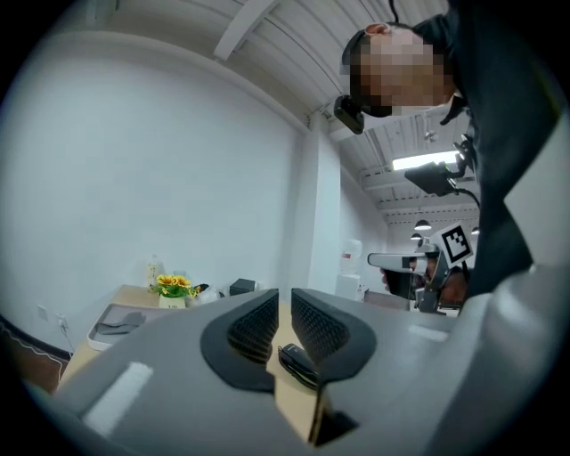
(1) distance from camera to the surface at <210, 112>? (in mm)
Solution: 809 millimeters.
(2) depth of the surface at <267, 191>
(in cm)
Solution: 117.5 centimeters, roughly.
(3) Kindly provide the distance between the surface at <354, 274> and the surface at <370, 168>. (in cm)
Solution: About 235.1 centimeters apart.
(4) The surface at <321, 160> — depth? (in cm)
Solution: 136.2 centimeters or so.
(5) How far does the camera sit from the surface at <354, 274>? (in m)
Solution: The depth is 1.621 meters.
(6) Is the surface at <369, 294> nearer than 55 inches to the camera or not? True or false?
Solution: false
